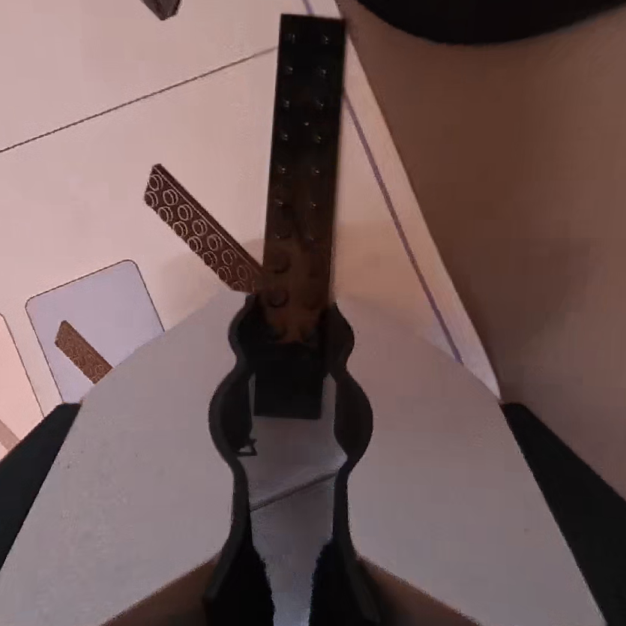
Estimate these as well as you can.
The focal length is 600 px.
- Is the instruction sheet near (13, 33) nearer to the point the photo was taken from than the spot at pixel (223, 581)? Return a boolean.
- false
- How far would I have to move to get from the instruction sheet near (13, 33) to the spot at pixel (106, 426) in a straight line in millimeters? Tell me briefly.
- Around 109 millimetres, point to point.
- How much is the distance from the spot at pixel (509, 450) to the spot at pixel (198, 595) in millimeters? Tell me briefly.
- Somewhere around 47 millimetres.
- Range to the spot at pixel (512, 340) in millimeters? Tell me briefly.
- 153 millimetres or so.
- Please verify whether the lens is less than 40 millimetres from the spot at pixel (509, 450). Return a boolean.
- false
- which one closer to camera, the spot at pixel (561, 109) or the spot at pixel (106, 426)? Tell me briefly.
- I'd say the spot at pixel (106, 426).
- What's the z-distance of the spot at pixel (402, 4) from the camera in millimeters? Tell me briefly.
- It's 150 millimetres away.
